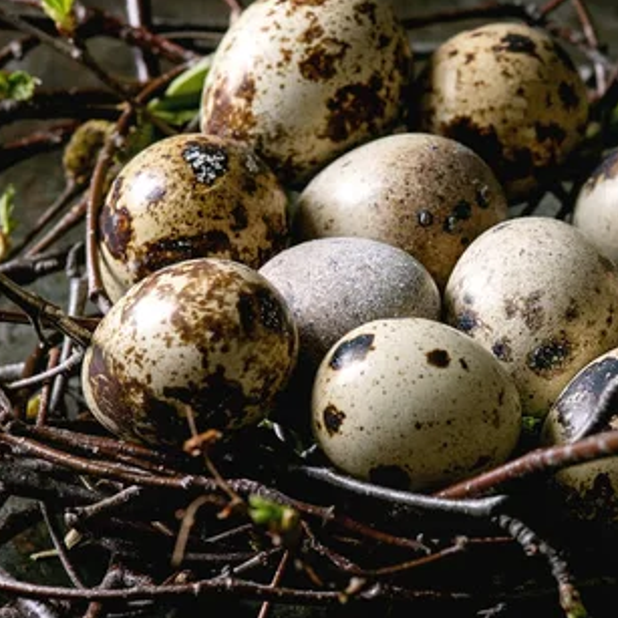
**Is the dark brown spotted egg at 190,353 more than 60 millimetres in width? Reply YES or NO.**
NO

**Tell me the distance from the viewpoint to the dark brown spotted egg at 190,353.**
27.0 centimetres

